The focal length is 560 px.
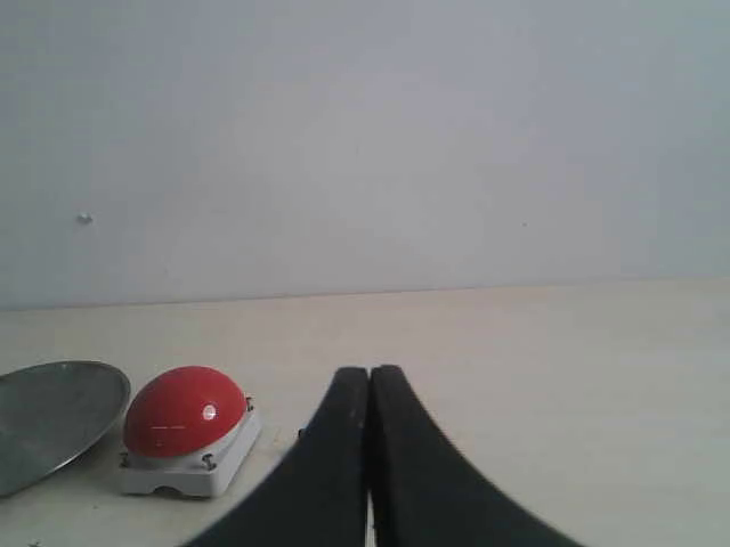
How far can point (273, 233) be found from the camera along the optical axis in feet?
2.289

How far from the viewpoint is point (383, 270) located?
70.1 centimetres

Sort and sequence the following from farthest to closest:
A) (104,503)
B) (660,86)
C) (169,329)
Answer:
(169,329)
(660,86)
(104,503)

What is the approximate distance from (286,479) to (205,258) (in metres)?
0.677

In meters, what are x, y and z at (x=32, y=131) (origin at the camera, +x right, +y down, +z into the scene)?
(-0.398, -0.146, 0.684)

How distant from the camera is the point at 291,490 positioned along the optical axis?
0.236ft

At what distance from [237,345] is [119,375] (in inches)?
4.79

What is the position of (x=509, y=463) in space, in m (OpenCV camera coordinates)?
(0.107, 0.155, 0.416)

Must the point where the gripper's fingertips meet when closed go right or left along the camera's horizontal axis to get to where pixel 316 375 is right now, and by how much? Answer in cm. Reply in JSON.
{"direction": "left", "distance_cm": 4.7}

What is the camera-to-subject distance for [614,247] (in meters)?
0.651

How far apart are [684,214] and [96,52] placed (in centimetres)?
67.8

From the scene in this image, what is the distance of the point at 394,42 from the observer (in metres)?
0.589

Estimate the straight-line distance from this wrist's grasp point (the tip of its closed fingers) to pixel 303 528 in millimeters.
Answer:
58

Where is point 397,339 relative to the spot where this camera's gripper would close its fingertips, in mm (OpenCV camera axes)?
(35, 59, 481)

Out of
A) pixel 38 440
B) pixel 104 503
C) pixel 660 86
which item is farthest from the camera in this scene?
pixel 660 86

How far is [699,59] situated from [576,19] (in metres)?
0.128

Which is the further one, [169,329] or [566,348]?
[169,329]

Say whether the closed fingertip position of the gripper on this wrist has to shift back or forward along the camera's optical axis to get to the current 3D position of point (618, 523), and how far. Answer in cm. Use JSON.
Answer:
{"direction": "forward", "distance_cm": 23.9}

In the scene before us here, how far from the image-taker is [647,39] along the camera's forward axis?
1.833ft

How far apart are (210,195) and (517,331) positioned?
39.2cm

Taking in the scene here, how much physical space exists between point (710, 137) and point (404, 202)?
0.325 metres

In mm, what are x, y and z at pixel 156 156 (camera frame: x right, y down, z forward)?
(-247, -115, 677)

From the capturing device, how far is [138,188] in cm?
69.7

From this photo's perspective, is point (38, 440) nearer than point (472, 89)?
Yes

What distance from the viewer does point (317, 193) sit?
66.9cm

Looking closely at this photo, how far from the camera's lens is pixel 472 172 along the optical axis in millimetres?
636

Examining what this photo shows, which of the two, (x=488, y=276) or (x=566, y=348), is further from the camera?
(x=488, y=276)
